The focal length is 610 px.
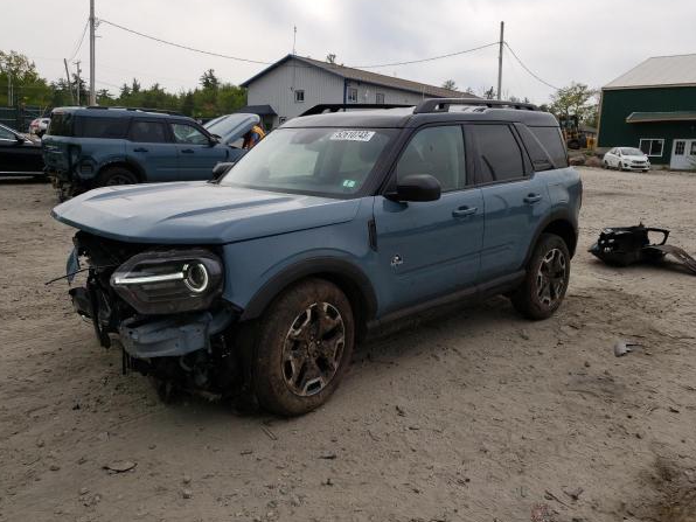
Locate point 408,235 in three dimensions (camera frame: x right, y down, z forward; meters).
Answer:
(0.39, -0.17, 3.90)

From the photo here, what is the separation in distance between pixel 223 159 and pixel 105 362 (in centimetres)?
894

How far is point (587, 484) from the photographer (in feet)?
9.88

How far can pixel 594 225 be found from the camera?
11054 mm

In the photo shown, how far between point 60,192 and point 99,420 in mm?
9114

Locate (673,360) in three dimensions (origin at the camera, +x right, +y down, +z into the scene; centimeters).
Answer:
(249, 76, 465)

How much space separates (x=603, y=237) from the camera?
7765mm

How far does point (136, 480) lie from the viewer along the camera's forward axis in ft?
9.54

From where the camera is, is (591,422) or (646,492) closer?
(646,492)

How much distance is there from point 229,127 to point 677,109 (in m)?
36.5

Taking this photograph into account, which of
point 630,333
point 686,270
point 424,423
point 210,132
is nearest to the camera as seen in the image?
point 424,423

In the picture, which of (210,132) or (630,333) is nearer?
(630,333)

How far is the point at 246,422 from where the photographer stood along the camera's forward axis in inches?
136

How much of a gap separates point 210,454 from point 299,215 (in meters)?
1.35

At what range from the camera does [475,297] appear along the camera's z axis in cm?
462

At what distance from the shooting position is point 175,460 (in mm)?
3080

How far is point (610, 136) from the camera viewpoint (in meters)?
43.4

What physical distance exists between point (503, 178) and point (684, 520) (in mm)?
2771

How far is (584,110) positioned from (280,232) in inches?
2694

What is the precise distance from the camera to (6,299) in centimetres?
551

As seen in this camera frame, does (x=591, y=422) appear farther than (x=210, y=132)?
No

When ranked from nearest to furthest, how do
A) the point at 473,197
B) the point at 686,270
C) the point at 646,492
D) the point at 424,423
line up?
the point at 646,492, the point at 424,423, the point at 473,197, the point at 686,270

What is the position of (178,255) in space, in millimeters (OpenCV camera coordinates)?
(-832, -29, 2959)
